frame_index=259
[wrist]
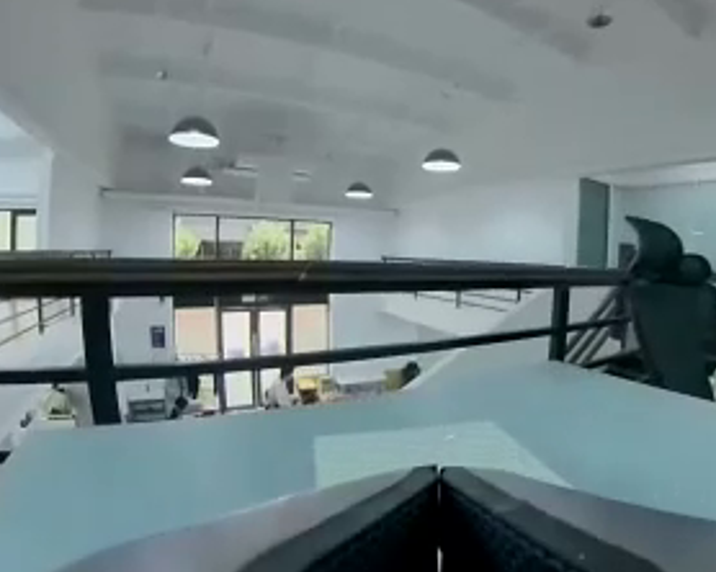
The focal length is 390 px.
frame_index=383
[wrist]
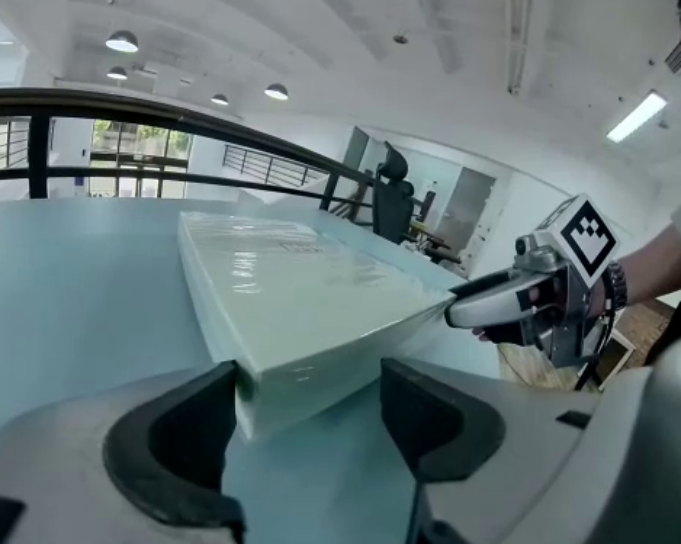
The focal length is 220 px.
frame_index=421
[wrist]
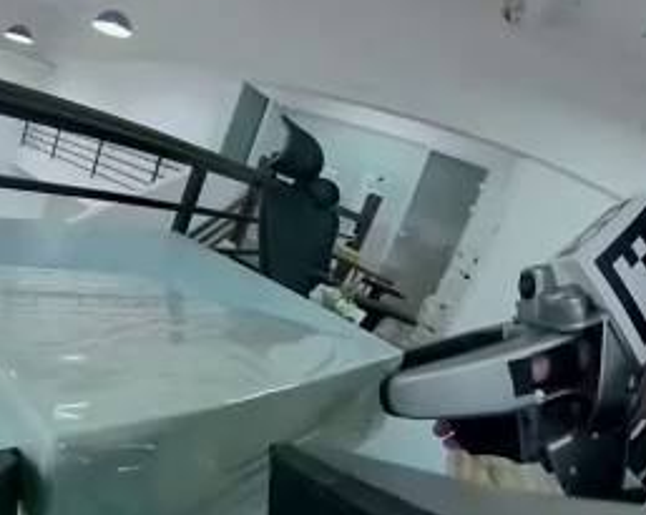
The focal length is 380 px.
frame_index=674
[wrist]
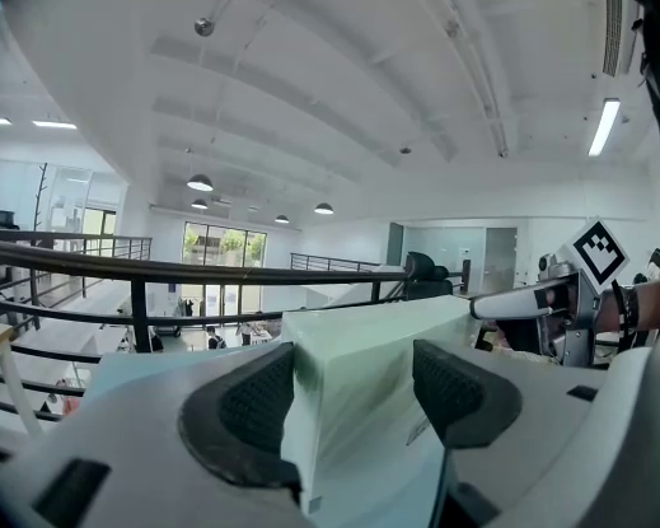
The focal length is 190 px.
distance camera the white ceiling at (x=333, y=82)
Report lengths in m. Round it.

2.3 m.

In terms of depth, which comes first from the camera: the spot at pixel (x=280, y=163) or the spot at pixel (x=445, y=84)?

The spot at pixel (x=445, y=84).

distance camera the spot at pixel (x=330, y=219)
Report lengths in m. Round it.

7.1 m.

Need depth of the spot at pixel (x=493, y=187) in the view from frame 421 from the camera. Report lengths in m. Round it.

5.6 m.

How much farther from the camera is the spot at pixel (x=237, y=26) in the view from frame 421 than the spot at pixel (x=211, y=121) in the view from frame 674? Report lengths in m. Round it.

1.7 m.

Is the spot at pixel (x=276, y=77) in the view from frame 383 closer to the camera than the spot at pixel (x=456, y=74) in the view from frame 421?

No.

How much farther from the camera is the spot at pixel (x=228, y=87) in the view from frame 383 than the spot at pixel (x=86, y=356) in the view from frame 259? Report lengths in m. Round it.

4.3 m.

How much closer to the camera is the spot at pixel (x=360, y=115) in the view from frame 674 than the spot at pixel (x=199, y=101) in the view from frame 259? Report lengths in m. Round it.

2.8 m.

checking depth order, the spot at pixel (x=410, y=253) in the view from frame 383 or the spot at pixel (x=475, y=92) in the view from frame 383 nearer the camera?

The spot at pixel (x=410, y=253) in the view from frame 383.

